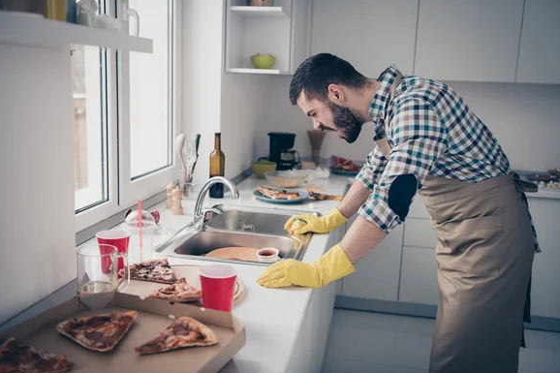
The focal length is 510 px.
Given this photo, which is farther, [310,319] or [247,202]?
[247,202]

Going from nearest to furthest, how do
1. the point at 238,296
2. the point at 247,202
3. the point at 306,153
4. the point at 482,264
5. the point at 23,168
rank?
the point at 23,168, the point at 238,296, the point at 482,264, the point at 247,202, the point at 306,153

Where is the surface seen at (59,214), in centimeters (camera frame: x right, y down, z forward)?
(-53, 7, 123)

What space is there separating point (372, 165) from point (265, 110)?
168 centimetres

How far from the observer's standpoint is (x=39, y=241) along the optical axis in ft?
3.82

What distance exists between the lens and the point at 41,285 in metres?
1.18

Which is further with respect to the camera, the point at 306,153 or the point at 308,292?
the point at 306,153

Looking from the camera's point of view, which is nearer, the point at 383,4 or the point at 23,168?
the point at 23,168

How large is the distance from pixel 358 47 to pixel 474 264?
5.98 feet

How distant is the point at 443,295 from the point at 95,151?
1.42 m

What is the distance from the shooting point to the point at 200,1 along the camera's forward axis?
2.50 meters

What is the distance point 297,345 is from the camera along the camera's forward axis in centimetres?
124

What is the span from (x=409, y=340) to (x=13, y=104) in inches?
98.4

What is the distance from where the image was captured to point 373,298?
3.23m

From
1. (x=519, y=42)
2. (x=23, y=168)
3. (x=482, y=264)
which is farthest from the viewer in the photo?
(x=519, y=42)

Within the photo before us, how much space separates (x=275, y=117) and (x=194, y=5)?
129cm

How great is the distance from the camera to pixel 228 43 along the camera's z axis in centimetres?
257

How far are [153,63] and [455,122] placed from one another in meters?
1.43

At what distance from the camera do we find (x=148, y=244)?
173cm

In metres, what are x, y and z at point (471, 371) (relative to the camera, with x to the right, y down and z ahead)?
(0.68, 0.66, 1.82)

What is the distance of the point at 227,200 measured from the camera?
250 cm

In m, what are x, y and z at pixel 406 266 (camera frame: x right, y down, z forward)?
(0.77, 0.49, 3.14)

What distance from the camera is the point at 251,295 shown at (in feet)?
4.60
